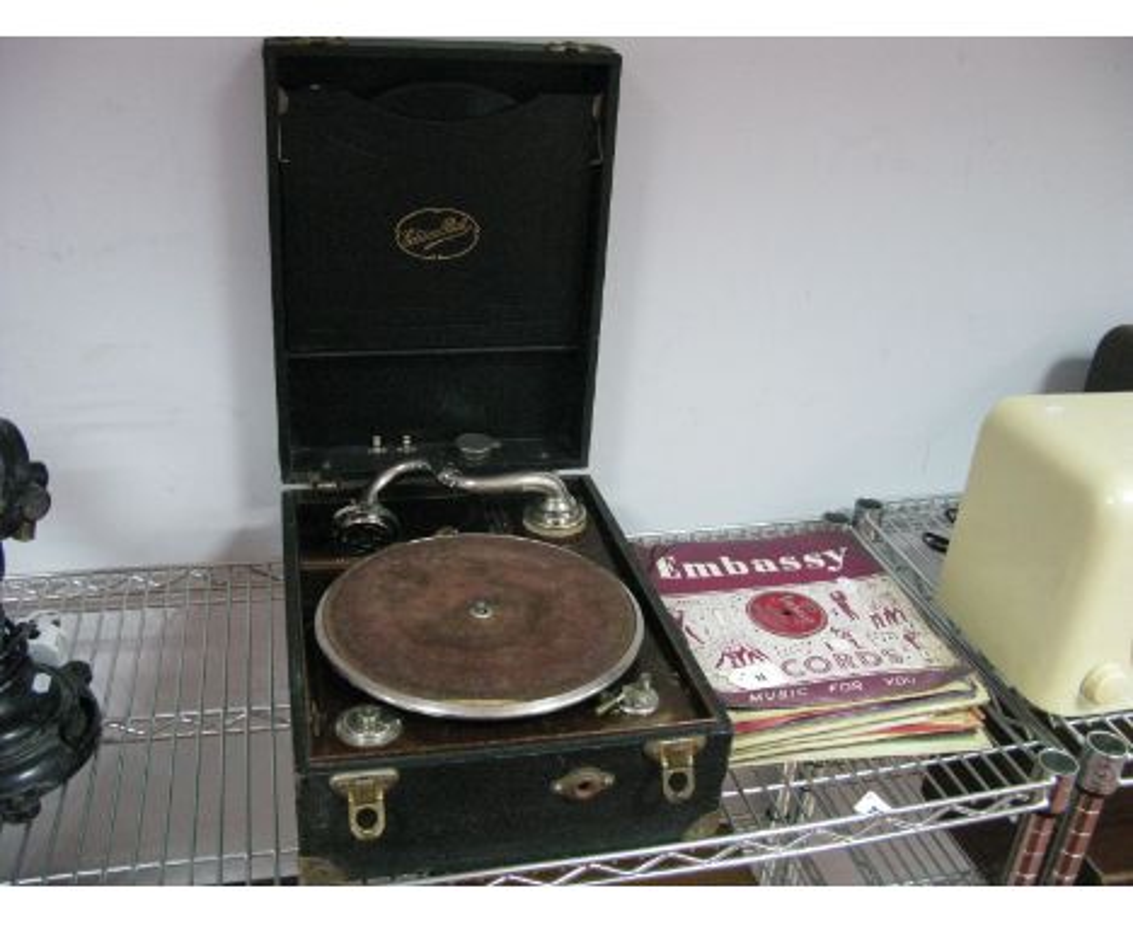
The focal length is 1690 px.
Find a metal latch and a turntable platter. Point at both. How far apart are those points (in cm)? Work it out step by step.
Metal latch: pixel (366, 800), depth ≈ 117.0 cm
Turntable platter: pixel (478, 625), depth ≈ 129.7 cm
Gap in the image plane ≈ 12.9 cm
Depth gap = 129.7 - 117.0 = 12.7 cm
Straight-line distance = √(gap in the image plane² + depth gap²) = √(12.9² + 12.7²) = 18.1 cm
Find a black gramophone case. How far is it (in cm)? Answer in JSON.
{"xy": [439, 359], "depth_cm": 146.3}
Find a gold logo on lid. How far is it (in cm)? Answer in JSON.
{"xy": [436, 233], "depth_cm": 139.9}
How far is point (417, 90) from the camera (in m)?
1.34
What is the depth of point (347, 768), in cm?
116.2
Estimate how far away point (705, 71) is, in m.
1.43
